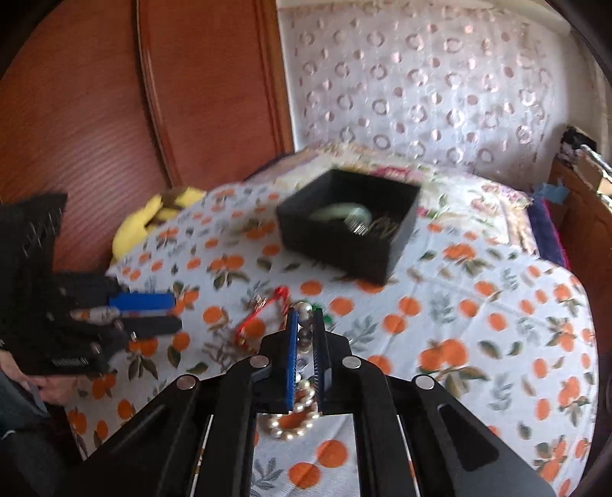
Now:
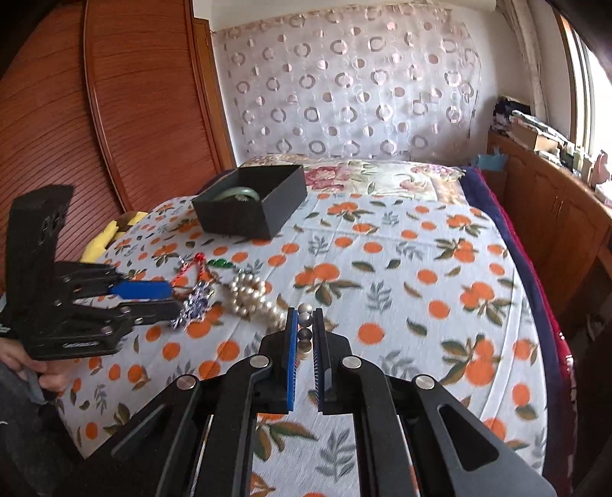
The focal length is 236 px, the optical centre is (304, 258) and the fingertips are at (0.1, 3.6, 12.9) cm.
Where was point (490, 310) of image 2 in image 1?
[574, 408]
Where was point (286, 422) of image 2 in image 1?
out of view
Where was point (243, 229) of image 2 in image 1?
[350, 264]
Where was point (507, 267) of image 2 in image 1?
[592, 358]
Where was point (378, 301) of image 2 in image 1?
[501, 399]
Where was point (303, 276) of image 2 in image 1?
[430, 356]
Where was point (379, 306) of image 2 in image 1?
[501, 404]
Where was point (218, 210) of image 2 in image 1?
[319, 232]
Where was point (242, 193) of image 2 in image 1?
[354, 217]
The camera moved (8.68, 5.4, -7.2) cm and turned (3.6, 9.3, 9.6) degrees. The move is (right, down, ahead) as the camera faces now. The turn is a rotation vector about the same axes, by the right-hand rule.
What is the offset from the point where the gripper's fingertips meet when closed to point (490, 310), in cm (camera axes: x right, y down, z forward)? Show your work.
Match in image 1: (574, 408)
Lens distortion: too large to triangulate
Depth by eye ≈ 16.5 cm
Right of the camera ≈ 17.3 cm
Down from the camera ≈ 4.9 cm
Offset = (right, down, depth) - fingertips = (17.3, 4.9, 16.5) - (0.1, 3.6, 12.9) = (17.2, 1.3, 3.6) cm
Between the fingers? no
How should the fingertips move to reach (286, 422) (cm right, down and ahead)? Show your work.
Match in image 1: out of view, so can't triangulate
Depth by eye ≈ 13.1 cm
Right of the camera ≈ -1.2 cm
Down from the camera ≈ 11.1 cm
Offset = (right, down, depth) - fingertips = (-1.2, 11.1, 13.1) - (0.1, 3.6, 12.9) = (-1.3, 7.5, 0.2) cm
Between the fingers? no
